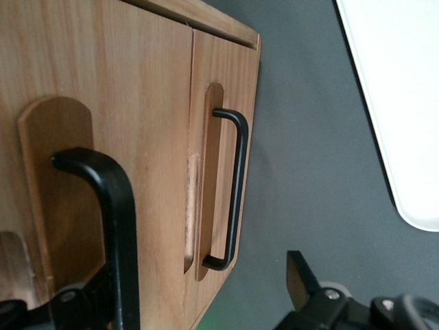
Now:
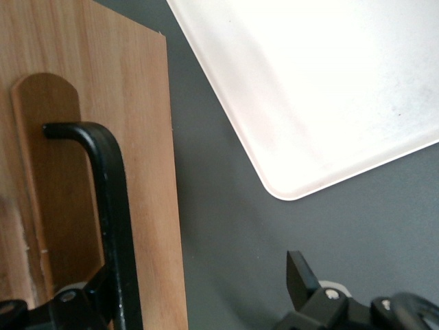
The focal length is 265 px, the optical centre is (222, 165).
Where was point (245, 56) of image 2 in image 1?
[418, 48]
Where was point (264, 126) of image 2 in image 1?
[416, 141]
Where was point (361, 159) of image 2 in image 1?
out of view
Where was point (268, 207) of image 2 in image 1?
[389, 230]
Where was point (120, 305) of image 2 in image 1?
on the gripper
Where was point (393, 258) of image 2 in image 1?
out of view
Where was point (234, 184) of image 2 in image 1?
[353, 198]
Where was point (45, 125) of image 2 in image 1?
moved
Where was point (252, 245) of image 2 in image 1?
[354, 264]
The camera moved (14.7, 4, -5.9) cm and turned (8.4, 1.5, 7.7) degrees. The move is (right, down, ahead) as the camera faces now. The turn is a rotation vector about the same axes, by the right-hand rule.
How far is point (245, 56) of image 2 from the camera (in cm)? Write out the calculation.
Same point in image 1: (418, 48)
Lens distortion: small
With the camera's turn undone = (418, 48) rotated by (-8.4, -1.5, -7.7) degrees = (383, 71)
Shift in x = 383 - 245 = 138 px
Pixels from centre = 383 - 222 = 161 px
Depth = (focal length * move right - pixels from centre * move ahead) / shift = (265 * 14.7 - 161 * (-5.9)) / 138 = (3895.5 - (-949.9)) / 138 = 4845.4 / 138 = 35.1 cm
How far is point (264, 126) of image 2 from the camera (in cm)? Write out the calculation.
Same point in image 1: (416, 141)
Lens distortion: small
With the camera's turn undone = (416, 141) rotated by (-8.4, -1.5, -7.7) degrees = (402, 155)
Shift in x = 402 - 264 = 138 px
Pixels from centre = 402 - 222 = 180 px
Depth = (focal length * move right - pixels from centre * move ahead) / shift = (265 * 14.7 - 180 * (-5.9)) / 138 = (3895.5 - (-1062)) / 138 = 4957.5 / 138 = 35.9 cm
